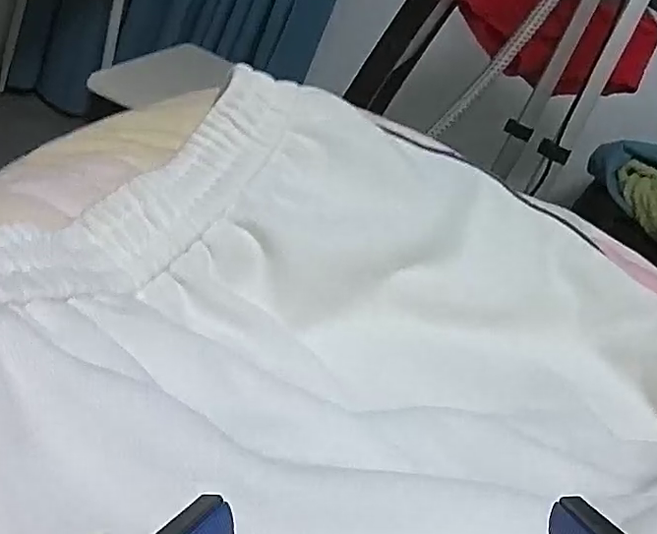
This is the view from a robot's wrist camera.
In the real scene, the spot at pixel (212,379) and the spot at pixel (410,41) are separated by 94.2 centimeters, point to point.
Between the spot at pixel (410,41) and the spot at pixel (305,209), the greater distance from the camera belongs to the spot at pixel (410,41).
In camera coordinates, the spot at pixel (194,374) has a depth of 27.1 centimeters.
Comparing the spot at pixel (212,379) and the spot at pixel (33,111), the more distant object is the spot at pixel (33,111).
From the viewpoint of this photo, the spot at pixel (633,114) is 172.8 centimeters away.
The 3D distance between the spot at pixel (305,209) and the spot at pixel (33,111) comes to 196.6 centimeters.
